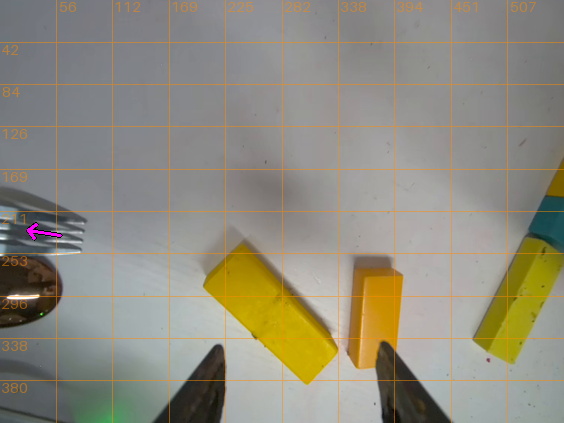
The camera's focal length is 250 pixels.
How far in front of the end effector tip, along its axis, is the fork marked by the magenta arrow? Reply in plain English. Roughly 5.0 centimeters.
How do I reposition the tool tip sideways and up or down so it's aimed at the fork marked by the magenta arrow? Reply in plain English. Adjust 14.0 centimeters left and 2.1 centimeters up.
